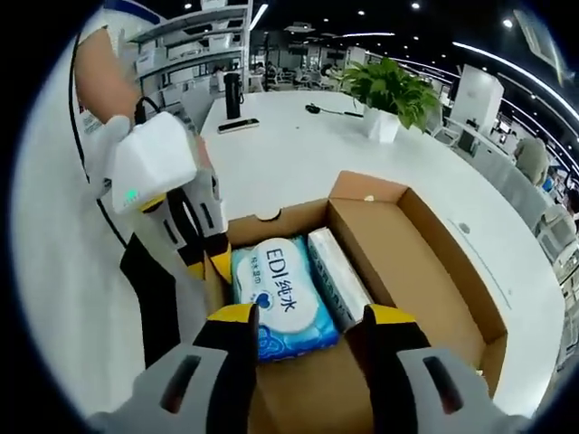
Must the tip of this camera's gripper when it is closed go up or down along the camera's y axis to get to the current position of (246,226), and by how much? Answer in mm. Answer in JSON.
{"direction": "up", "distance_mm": 50}

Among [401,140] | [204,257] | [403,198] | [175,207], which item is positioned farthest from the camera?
[401,140]

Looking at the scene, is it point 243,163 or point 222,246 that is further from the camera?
point 243,163

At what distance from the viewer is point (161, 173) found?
9.1cm

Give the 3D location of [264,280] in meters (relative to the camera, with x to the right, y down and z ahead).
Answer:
(-0.041, 0.061, 0.188)

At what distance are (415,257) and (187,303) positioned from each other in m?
0.318

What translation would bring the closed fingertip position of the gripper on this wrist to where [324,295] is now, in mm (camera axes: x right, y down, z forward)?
(13, 33, 89)

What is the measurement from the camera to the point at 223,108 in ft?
2.918

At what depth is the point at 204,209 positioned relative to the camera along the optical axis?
0.539 feet

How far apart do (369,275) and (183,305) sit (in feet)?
0.816

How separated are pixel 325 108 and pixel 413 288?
1.028 meters

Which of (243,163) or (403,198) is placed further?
(243,163)

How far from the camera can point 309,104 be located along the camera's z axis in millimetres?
978

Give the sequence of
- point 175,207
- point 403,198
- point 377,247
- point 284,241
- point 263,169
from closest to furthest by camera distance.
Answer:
point 175,207, point 377,247, point 284,241, point 403,198, point 263,169

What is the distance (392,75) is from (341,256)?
1.984 feet

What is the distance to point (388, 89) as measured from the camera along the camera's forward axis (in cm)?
45.7

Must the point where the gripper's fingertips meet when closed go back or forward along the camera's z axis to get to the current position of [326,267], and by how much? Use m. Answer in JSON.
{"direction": "forward", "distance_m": 0.073}

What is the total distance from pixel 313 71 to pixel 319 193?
18.267 feet

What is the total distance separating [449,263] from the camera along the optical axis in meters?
0.221

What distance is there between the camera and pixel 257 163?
463mm

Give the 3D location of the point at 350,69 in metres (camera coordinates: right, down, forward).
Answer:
(0.168, -0.553, 0.513)

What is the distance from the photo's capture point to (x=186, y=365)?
44 millimetres

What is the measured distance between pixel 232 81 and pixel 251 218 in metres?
0.728

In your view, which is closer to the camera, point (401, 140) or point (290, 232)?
point (290, 232)

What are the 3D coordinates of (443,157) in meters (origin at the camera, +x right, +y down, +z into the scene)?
(0.635, -0.292, 0.664)

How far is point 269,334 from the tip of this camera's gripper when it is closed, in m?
0.074

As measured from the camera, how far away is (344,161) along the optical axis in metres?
0.499
